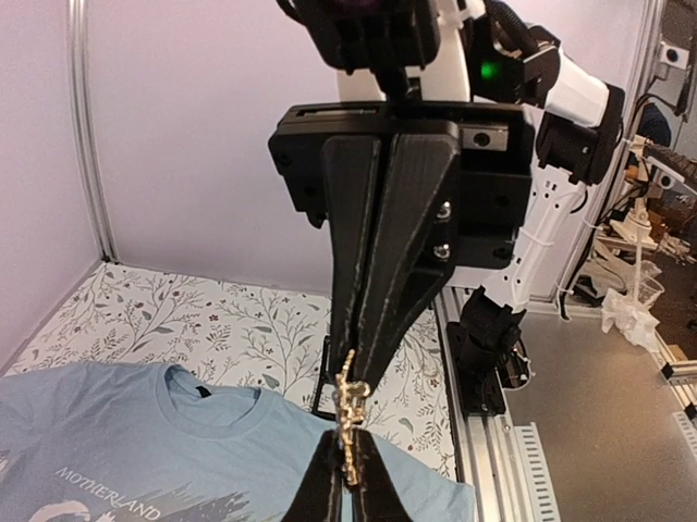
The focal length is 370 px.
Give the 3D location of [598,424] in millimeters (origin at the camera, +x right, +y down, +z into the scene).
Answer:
(408, 271, 460)

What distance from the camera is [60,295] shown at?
1.914 ft

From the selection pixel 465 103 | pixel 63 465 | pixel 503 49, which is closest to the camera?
pixel 465 103

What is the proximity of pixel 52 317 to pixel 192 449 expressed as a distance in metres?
0.40

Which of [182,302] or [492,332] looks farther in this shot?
[182,302]

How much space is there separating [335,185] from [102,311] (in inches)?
25.21

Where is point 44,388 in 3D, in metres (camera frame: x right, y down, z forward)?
(-0.450, 0.198, 0.405)

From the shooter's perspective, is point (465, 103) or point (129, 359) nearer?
point (465, 103)

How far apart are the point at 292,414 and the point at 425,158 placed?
0.41 metres

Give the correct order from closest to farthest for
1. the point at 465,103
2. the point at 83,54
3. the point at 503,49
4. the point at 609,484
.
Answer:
the point at 465,103 → the point at 503,49 → the point at 609,484 → the point at 83,54

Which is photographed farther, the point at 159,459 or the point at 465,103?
the point at 159,459

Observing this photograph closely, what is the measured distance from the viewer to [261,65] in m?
0.54

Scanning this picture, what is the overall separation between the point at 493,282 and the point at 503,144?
38.9 cm

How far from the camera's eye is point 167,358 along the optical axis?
0.51 meters

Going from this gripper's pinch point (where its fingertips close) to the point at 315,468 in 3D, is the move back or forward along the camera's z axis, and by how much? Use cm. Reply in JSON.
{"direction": "back", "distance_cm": 2.2}

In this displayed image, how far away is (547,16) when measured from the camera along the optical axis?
455 millimetres

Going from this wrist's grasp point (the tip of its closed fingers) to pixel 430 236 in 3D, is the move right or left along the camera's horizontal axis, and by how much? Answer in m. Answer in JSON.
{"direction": "right", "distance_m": 0.030}

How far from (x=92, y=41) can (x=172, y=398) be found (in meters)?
0.65

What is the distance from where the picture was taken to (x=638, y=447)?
41.4 cm

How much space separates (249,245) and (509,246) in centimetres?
63.0

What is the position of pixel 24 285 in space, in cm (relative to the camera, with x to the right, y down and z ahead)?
(-56.8, 5.2, 48.8)

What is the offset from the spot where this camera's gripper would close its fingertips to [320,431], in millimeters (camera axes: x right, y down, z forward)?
(-31, 170, 342)

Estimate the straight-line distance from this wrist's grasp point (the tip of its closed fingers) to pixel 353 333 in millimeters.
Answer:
31

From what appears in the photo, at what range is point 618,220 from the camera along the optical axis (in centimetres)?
107.5

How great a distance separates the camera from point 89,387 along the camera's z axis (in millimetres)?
431

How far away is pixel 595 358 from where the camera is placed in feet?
1.93

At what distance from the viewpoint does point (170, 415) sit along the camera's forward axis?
42.6 cm
